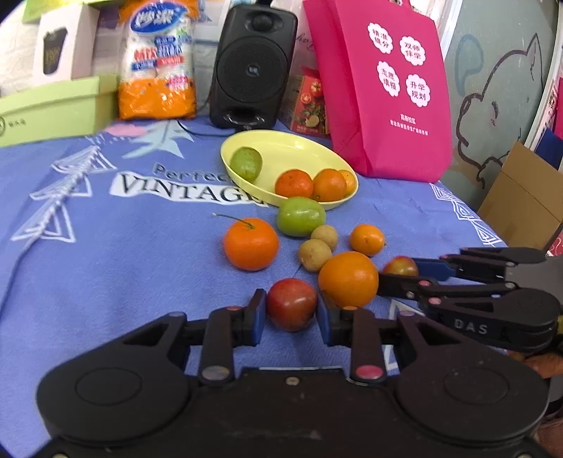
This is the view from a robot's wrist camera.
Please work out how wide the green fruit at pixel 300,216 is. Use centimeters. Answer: approximately 4.4 centimetres
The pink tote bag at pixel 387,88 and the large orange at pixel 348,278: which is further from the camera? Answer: the pink tote bag
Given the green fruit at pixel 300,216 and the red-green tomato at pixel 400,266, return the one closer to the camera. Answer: the red-green tomato
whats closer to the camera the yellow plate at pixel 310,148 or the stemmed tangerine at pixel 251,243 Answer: the stemmed tangerine
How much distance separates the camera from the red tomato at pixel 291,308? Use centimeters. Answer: approximately 13.9 centimetres
